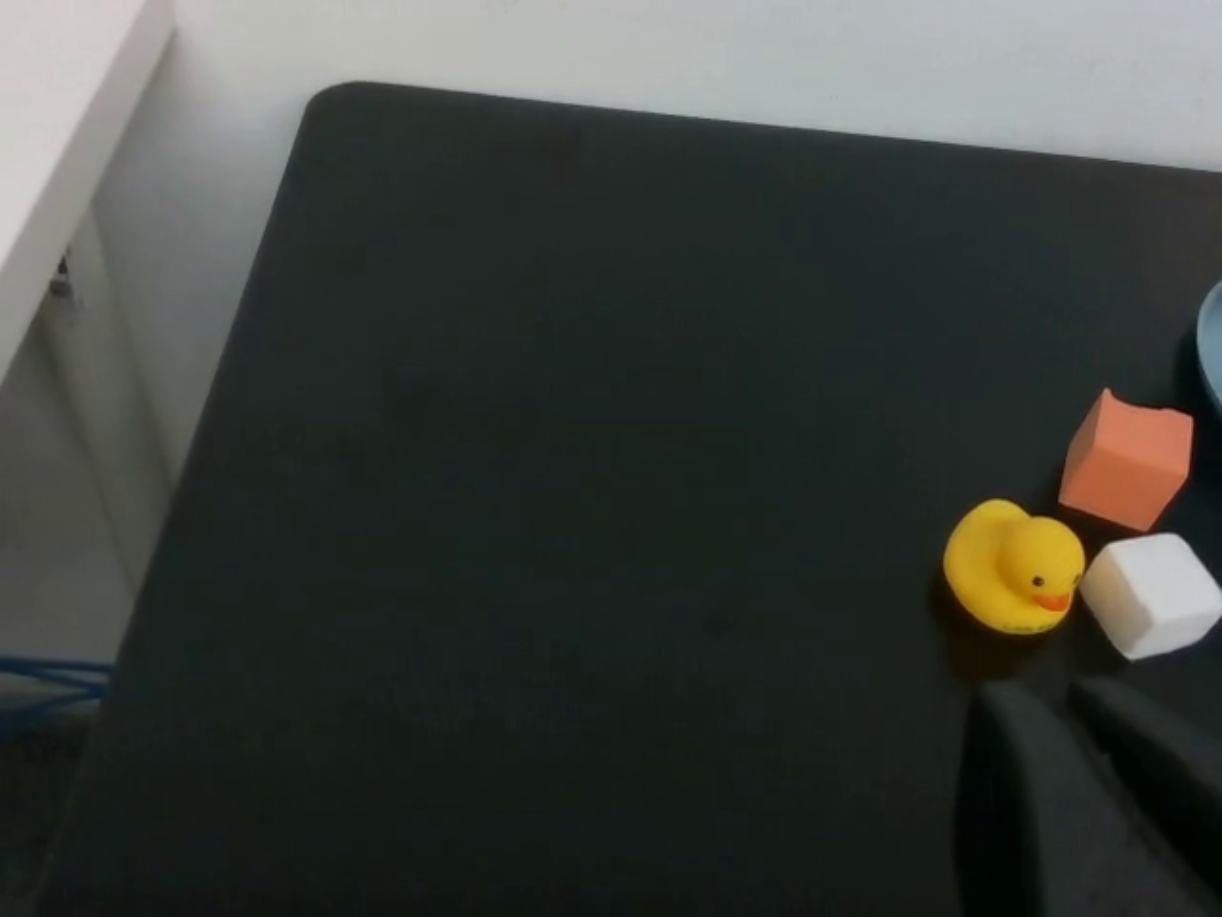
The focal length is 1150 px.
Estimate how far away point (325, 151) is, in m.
0.59
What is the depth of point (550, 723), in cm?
39.7
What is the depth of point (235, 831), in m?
0.36
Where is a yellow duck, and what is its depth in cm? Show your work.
Location: (1012, 564)
Edge pixels: (947, 544), (1071, 593)
Apparent size = √((1071 - 947)² + (593 - 544)²) = 133 px
True size ≈ 4.8 cm
Distance from the camera = focal length × true size / apparent size = 1150 × 4.8 / 133 = 41.5 cm
